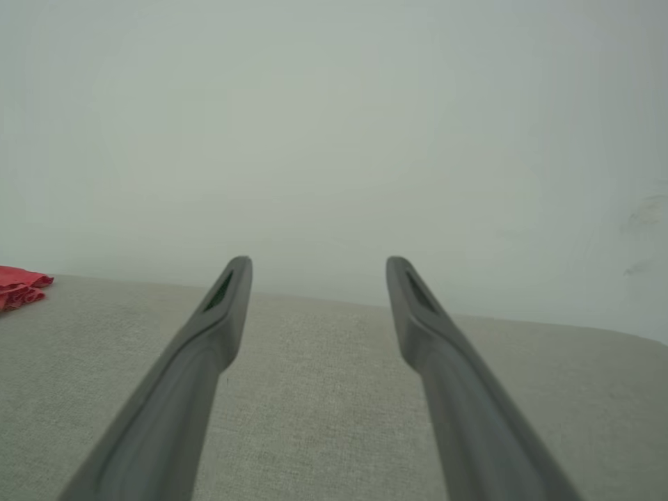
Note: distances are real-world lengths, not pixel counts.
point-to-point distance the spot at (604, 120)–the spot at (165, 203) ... 0.748m
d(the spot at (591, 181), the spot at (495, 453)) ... 0.621m
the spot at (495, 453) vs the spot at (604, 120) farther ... The spot at (604, 120)
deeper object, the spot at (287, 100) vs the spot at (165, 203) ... The spot at (165, 203)
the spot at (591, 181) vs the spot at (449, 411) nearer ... The spot at (449, 411)
